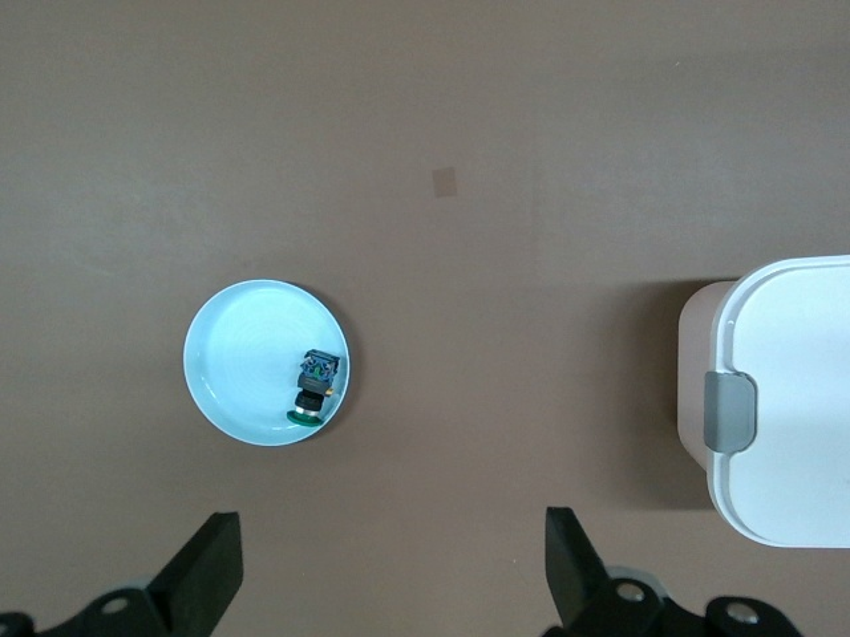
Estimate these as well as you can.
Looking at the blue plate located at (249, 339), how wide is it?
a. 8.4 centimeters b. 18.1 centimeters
b
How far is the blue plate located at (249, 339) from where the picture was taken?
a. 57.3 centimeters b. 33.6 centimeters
a
